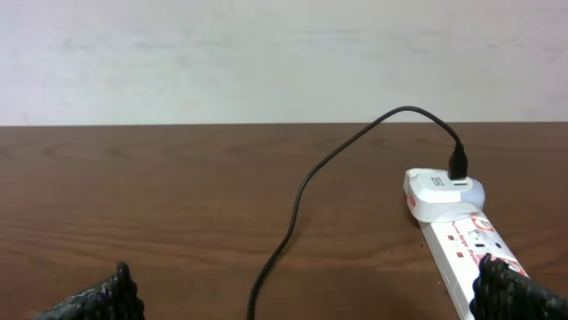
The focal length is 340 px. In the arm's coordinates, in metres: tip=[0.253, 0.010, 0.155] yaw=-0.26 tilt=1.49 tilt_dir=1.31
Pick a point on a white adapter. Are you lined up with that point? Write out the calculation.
White adapter: pixel (445, 201)
Where the gripper would land if lowered straight down: below the image
Offset right in the image ≈ 0.133 m
Offset up in the image ≈ 0.204 m
Image right, in the arm's axes = (cos(yaw), sin(yaw)) = (cos(-0.26), sin(-0.26)) = (0.966, -0.257)
Image up, in the arm's axes = (-sin(yaw), cos(yaw)) = (0.257, 0.966)
Move = offset right × image right + offset up × image up = 0.133 × (0.966, -0.257) + 0.204 × (0.257, 0.966) = (0.181, 0.163) m
Goal = tip + move = (0.253, 0.010) + (0.181, 0.163) = (0.434, 0.173) m
Length of the move = √(0.181² + 0.163²) = 0.244 m
Lined up (within 0.02 m)? 0.244 ≥ 0.02, so no
